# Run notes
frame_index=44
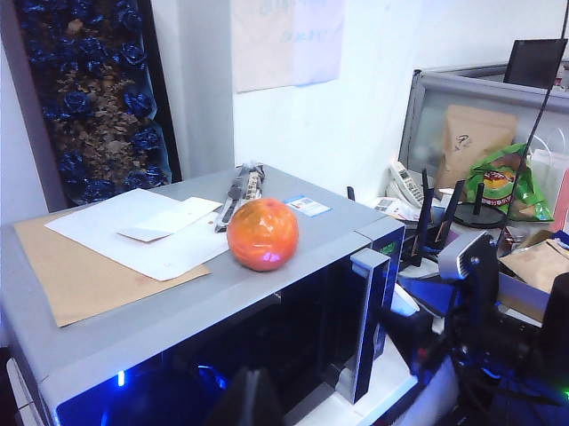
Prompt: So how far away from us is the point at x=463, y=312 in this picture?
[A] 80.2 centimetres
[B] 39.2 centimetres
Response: [B] 39.2 centimetres

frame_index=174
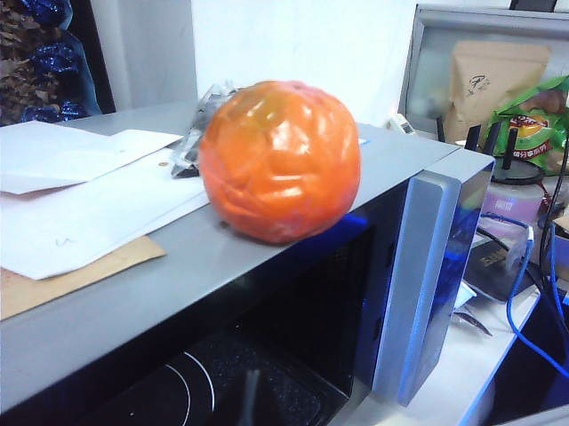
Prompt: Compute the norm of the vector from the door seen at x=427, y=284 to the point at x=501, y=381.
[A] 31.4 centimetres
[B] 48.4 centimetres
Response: [B] 48.4 centimetres

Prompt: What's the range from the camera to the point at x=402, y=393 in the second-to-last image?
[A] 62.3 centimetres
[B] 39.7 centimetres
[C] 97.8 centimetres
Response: [A] 62.3 centimetres

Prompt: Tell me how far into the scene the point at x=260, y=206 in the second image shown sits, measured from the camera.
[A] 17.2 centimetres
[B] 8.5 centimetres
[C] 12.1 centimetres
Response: [A] 17.2 centimetres

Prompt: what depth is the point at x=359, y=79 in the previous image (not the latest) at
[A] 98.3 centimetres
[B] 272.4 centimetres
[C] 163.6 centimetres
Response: [A] 98.3 centimetres

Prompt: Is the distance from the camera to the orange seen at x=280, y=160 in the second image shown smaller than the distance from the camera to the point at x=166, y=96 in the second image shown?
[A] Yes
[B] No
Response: [A] Yes

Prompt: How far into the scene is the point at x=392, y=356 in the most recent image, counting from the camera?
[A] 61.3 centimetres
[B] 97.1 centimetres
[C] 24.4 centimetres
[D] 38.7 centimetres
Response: [D] 38.7 centimetres

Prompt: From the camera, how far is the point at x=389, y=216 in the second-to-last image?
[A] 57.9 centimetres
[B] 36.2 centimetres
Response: [A] 57.9 centimetres

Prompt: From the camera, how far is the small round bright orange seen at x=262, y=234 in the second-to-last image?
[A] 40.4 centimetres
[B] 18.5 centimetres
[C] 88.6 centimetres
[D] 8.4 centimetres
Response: [A] 40.4 centimetres

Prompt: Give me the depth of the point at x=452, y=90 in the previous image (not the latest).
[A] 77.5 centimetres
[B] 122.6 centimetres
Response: [B] 122.6 centimetres

